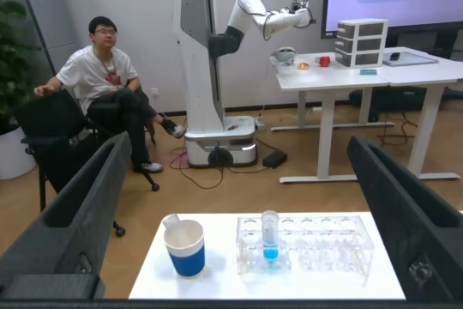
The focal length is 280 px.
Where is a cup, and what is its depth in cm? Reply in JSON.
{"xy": [184, 234], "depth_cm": 52.6}
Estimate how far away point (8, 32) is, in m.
2.337
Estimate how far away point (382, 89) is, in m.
2.849
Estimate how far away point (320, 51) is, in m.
3.093
